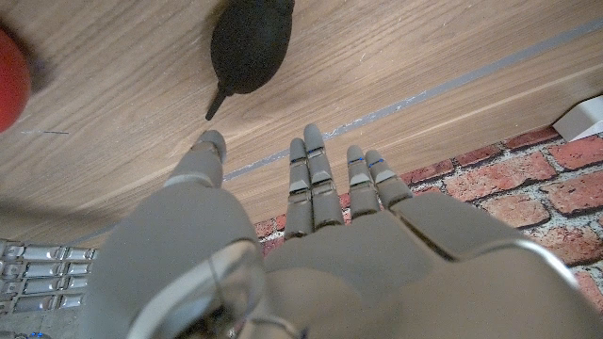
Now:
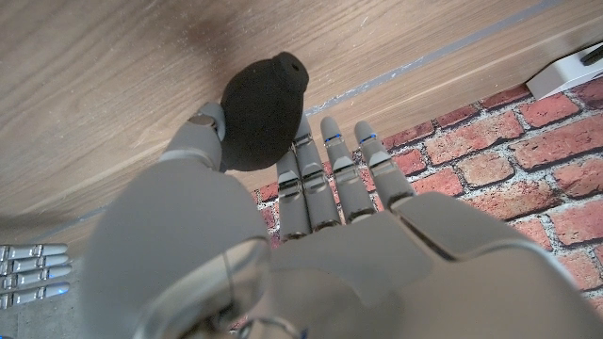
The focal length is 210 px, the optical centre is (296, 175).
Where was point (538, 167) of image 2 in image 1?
[579, 212]
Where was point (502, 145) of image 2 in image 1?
[532, 186]
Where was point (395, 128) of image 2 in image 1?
[411, 164]
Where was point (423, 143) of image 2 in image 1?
[442, 181]
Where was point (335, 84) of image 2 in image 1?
[343, 112]
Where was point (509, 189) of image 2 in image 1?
[546, 235]
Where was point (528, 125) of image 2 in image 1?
[560, 167]
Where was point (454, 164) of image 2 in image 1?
[478, 204]
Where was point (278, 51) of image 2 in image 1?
[289, 79]
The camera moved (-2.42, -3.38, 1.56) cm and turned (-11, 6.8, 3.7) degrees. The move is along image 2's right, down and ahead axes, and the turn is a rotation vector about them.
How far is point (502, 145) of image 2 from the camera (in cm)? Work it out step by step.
Match in image 1: (532, 186)
Lens distortion: small
With the camera's turn undone = (532, 186) rotated by (11, -6.8, -3.7) degrees = (484, 133)
Parallax in x = 484 − 502 = -18 px
Pixels from centre = 484 − 296 = 188 px
Depth = (focal length × move right − pixels from centre × move ahead) / parallax = (210 × (-2.42) − 188 × 1.56) / (-18) = (-508.2 − 293.28) / (-18) = -801.48 / (-18) = 44.5 cm
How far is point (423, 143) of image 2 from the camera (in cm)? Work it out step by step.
Match in image 1: (442, 181)
Lens distortion: small
With the camera's turn undone = (442, 181) rotated by (11, -6.8, -3.7) degrees = (409, 133)
Parallax in x = 409 − 423 = -14 px
Pixels from centre = 409 − 296 = 113 px
Depth = (focal length × move right − pixels from centre × move ahead) / parallax = (210 × (-2.42) − 113 × 1.56) / (-14) = (-508.2 − 176.28) / (-14) = -684.48 / (-14) = 48.9 cm
